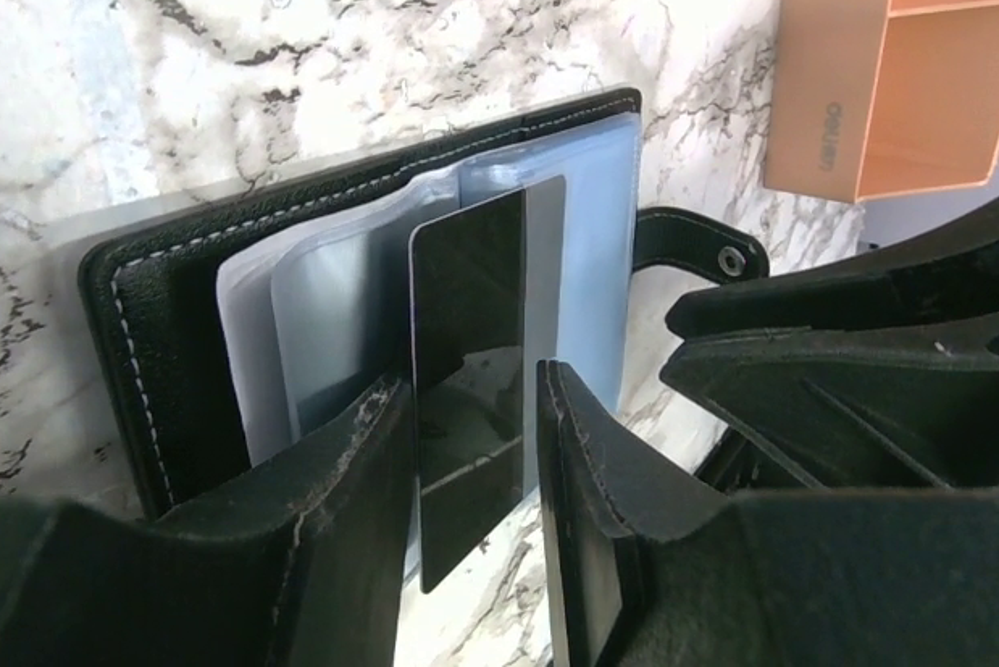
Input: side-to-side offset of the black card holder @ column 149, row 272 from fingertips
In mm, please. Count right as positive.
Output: -44
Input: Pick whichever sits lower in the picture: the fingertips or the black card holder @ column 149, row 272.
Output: the fingertips
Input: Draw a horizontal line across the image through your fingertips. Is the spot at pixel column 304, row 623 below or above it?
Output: below
